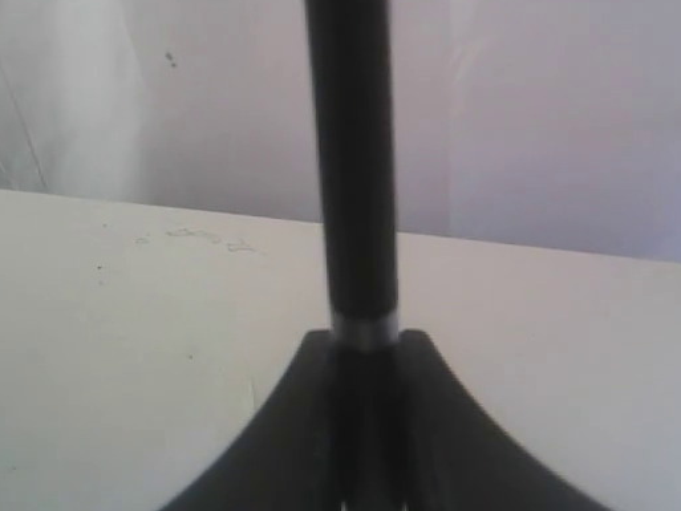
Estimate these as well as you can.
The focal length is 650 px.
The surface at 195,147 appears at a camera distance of 57.2 cm.
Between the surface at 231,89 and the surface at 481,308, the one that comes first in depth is the surface at 481,308.
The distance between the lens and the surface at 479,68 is 46.5 cm.
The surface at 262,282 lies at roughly 45.5 cm from the camera.
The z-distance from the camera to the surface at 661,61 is 42.9 cm.
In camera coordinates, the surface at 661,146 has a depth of 46.8 cm.
